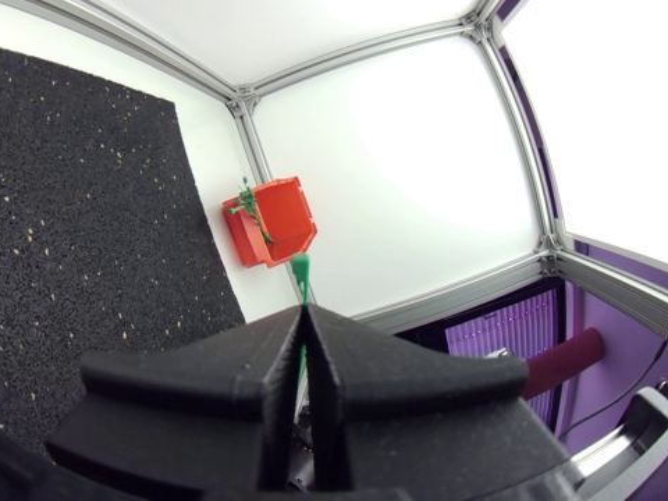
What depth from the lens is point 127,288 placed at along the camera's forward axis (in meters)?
0.27

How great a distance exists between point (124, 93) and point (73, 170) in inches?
6.57

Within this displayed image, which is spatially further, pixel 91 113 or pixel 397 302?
pixel 397 302

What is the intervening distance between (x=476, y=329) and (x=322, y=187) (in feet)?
7.77

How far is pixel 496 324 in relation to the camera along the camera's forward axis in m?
2.56

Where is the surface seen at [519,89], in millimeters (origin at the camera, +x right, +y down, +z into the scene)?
(557, -449, 718)

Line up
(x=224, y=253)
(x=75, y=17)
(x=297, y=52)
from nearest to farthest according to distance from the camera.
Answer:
(x=75, y=17) → (x=224, y=253) → (x=297, y=52)

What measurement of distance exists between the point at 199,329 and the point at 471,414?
395 mm

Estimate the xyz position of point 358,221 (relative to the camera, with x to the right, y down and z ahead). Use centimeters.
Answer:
(6.7, -7.7, 85.6)

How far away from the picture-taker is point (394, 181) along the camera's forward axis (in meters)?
0.82

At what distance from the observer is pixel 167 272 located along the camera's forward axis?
34.3cm

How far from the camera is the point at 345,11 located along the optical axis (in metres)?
0.54

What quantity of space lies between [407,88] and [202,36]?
0.55 meters

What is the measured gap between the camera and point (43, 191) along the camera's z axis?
18.2 centimetres

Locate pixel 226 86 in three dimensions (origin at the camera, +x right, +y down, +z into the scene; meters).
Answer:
(-0.264, -0.408, 0.680)

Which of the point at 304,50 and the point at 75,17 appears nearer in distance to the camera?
the point at 75,17

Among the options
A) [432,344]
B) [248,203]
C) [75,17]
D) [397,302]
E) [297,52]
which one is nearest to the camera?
[75,17]

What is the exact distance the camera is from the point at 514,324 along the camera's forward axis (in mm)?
2539

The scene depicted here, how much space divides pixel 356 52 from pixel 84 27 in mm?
676

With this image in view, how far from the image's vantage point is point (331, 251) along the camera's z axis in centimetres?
88.0

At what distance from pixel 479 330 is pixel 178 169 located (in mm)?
2806

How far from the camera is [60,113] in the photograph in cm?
20.4

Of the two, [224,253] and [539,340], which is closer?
[224,253]
